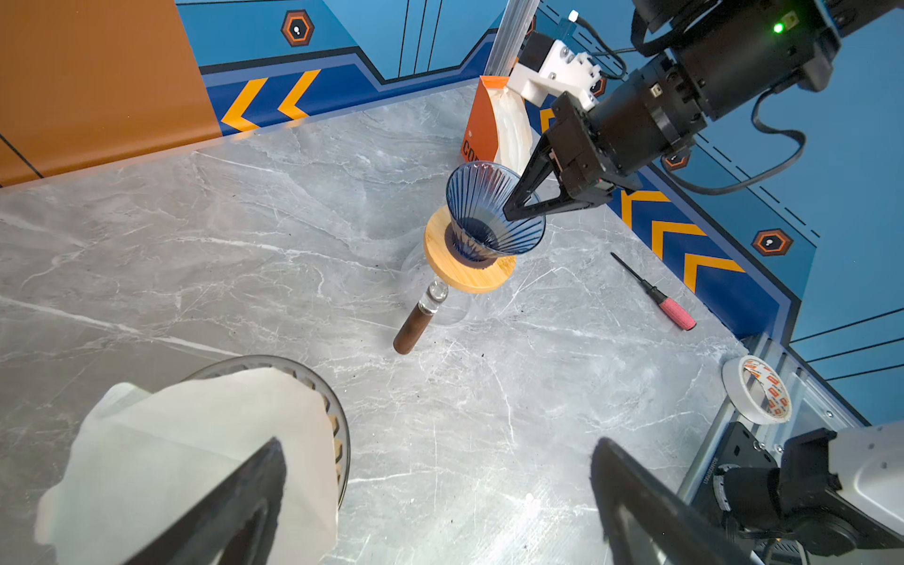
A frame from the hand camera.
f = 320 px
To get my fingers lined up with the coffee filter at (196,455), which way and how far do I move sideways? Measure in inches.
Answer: 4 inches to the left, approximately.
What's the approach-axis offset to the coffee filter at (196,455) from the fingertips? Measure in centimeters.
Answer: 3 centimeters more.
